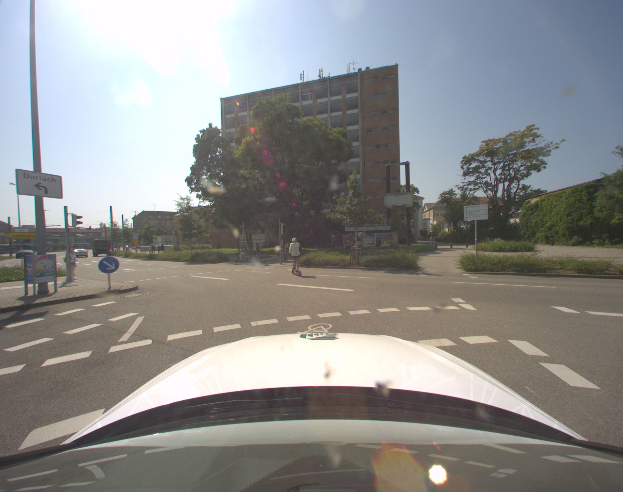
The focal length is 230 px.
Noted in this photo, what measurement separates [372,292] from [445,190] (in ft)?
154

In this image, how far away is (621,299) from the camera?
5.92 metres

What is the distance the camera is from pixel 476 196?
39.9m

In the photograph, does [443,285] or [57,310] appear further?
[443,285]

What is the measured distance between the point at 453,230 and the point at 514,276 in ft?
131

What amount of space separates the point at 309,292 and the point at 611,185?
44.4 feet

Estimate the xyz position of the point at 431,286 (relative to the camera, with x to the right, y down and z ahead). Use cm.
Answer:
(410, 145, 823)

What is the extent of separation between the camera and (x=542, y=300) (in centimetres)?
598

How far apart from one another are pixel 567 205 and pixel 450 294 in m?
27.2

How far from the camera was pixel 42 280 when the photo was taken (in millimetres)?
11611

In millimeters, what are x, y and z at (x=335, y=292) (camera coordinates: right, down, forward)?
(621, 1502, 7452)

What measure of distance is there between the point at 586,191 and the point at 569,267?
1963 cm

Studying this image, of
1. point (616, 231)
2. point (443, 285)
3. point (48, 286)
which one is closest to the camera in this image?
point (443, 285)

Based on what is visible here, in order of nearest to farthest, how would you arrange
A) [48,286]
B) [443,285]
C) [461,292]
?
[461,292] → [443,285] → [48,286]

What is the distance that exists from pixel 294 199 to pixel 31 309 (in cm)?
2348

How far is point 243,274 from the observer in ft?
42.3

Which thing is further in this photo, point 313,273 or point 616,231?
point 616,231

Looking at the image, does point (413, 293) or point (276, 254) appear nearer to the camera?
point (413, 293)

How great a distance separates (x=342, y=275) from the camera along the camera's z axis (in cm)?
1154

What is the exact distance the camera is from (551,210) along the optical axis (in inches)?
1036

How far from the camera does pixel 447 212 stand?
157 feet

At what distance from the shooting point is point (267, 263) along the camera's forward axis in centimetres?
1915

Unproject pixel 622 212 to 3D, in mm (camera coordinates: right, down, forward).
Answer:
(12990, -1328, 9865)
